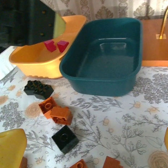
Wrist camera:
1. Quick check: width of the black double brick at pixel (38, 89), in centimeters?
3.6 cm
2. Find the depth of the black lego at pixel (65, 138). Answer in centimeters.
22.8 cm
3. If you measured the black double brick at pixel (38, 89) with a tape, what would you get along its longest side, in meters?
0.066 m
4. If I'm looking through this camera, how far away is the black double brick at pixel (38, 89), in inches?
12.6 in
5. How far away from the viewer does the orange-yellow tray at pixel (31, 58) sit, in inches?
16.5 in
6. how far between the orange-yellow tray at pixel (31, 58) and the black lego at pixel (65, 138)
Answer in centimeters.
28.8 cm
